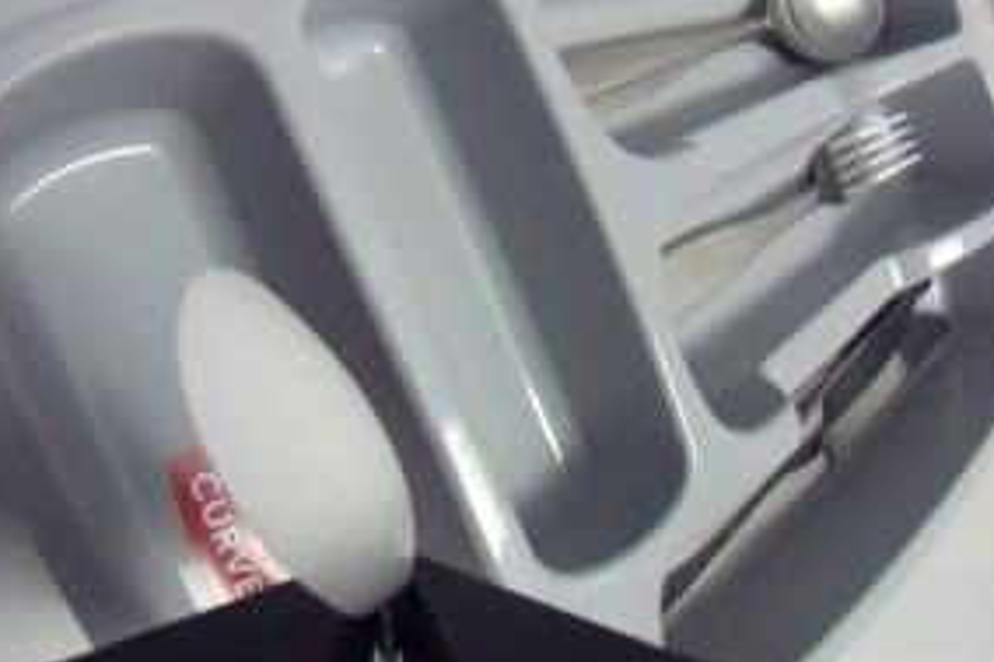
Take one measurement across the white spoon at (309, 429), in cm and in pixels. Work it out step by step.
Real span ~ 1.9 cm
Edge pixels: (226, 481), (363, 396)
Span in pixels = sqrt((363 - 226)**2 + (481 - 396)**2) = 161 px
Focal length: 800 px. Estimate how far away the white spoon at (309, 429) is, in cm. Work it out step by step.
Distance = focal length * real span / span in pixels = 800 * 1.9 / 161 = 9.4 cm
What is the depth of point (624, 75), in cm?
20.7
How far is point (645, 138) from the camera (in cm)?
21.4
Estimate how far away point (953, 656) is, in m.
0.31
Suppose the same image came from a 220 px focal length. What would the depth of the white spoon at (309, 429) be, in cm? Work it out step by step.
Distance = focal length * real span / span in pixels = 220 * 1.9 / 161 = 2.6 cm
